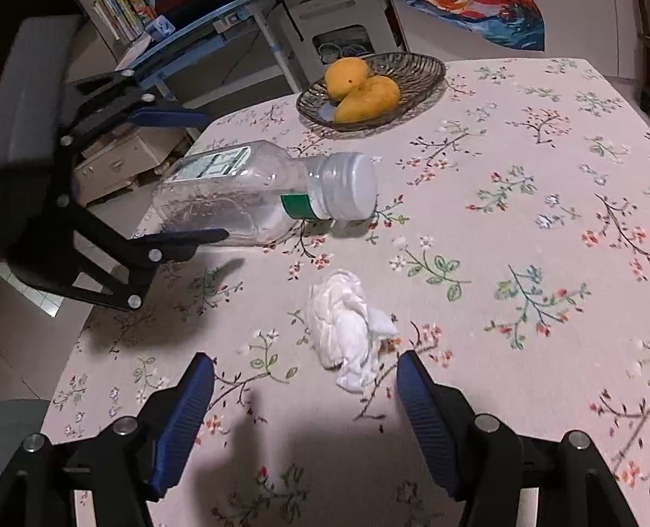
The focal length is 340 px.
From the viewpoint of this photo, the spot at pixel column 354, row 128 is 27.0 centimetres away.
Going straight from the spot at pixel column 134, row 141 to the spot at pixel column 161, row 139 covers 14.0 centimetres.
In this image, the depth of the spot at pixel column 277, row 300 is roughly 19.4 centimetres.
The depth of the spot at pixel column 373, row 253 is 18.9 centimetres.
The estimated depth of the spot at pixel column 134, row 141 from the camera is 129.8 centimetres.
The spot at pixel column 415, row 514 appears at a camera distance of 9.9 centimetres.
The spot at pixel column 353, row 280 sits 16.6 centimetres from the camera.
